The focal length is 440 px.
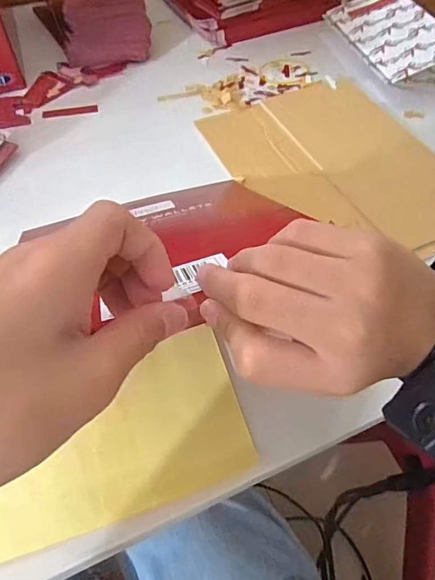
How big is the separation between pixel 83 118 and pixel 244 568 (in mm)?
460

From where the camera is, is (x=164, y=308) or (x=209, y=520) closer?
(x=164, y=308)

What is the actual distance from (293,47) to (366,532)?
0.751 metres

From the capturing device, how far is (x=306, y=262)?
176 mm

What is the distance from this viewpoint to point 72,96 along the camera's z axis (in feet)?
1.696

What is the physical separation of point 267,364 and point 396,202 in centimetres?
28.6

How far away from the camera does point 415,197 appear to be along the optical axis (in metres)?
0.393

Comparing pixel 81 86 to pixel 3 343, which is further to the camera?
pixel 81 86

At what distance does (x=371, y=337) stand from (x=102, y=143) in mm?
391

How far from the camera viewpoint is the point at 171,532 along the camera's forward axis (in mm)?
351

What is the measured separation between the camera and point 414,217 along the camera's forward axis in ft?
1.247

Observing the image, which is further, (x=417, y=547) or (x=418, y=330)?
(x=417, y=547)

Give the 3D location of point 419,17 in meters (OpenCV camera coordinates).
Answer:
(0.234, -0.316, 0.508)

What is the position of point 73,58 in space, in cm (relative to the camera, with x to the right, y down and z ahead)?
(-17.3, -28.0, 54.3)

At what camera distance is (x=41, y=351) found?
12.8cm

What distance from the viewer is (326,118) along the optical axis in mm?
462

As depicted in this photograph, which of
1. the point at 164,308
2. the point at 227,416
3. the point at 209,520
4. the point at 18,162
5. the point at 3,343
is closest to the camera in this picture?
the point at 3,343

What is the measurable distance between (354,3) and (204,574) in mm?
645

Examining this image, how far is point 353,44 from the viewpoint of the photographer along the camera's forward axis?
20.50 inches

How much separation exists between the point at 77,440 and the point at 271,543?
0.634 ft

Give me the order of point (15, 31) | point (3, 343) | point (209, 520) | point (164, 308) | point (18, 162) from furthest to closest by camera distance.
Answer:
point (15, 31)
point (18, 162)
point (209, 520)
point (164, 308)
point (3, 343)

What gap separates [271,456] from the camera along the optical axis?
10.66 inches

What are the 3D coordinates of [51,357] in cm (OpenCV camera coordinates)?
(-4.8, 1.9, 13.0)
